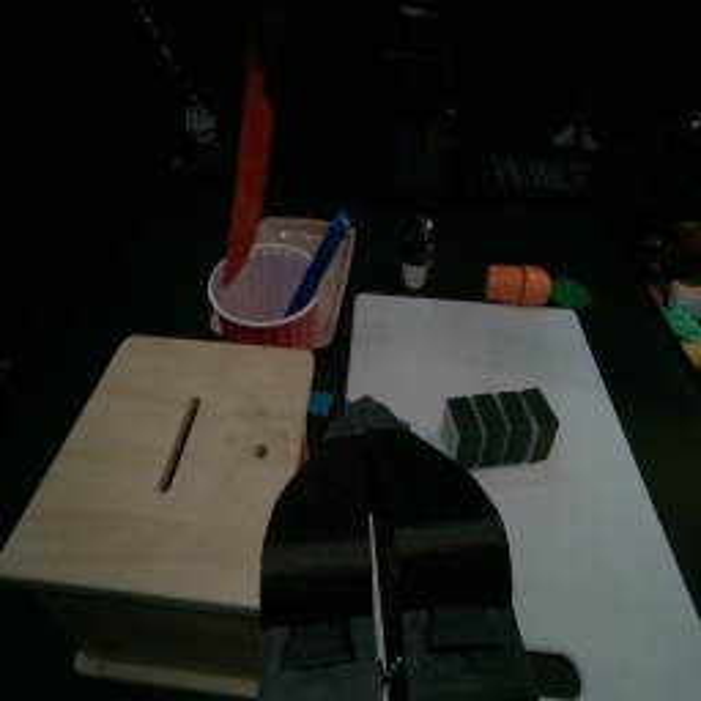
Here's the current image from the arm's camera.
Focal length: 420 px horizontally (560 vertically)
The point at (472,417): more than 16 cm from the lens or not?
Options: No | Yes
Yes
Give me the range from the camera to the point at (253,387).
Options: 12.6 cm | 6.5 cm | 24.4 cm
24.4 cm
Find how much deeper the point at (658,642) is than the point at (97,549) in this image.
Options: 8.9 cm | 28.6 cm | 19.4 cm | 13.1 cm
8.9 cm
